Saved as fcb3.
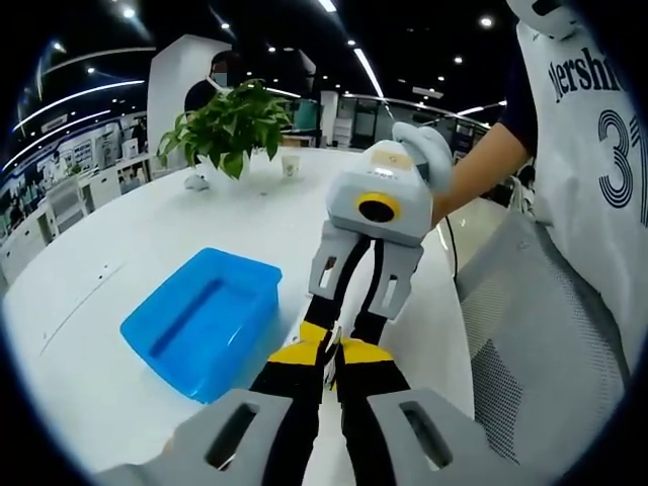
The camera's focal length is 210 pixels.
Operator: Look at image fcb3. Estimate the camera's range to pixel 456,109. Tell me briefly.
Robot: The camera depth at pixel 456,109 is 14.1 feet.
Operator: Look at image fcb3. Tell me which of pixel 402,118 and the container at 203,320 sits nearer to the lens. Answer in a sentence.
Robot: Pixel 402,118 and the container at 203,320 differ in depth, and the closer of them is the container at 203,320.
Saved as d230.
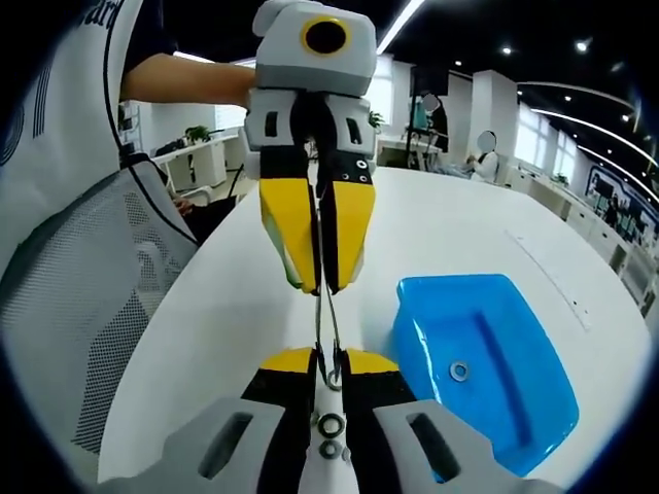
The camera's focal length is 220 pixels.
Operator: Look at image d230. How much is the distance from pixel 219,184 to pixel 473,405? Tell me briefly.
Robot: The distance of pixel 219,184 from pixel 473,405 is about 12.1 feet.
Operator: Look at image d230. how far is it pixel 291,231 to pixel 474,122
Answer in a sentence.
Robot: A string stretched from pixel 291,231 to pixel 474,122 would measure 14.9 feet.
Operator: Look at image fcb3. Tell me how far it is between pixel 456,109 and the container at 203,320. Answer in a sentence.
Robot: distance from pixel 456,109 to the container at 203,320 is roughly 22.0 feet
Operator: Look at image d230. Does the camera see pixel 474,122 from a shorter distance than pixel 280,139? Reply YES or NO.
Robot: NO
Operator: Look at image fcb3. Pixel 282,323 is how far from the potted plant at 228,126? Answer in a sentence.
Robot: The vector from the potted plant at 228,126 to pixel 282,323 has a length of 1.5 feet.
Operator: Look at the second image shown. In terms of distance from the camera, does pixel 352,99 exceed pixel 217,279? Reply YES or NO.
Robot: NO
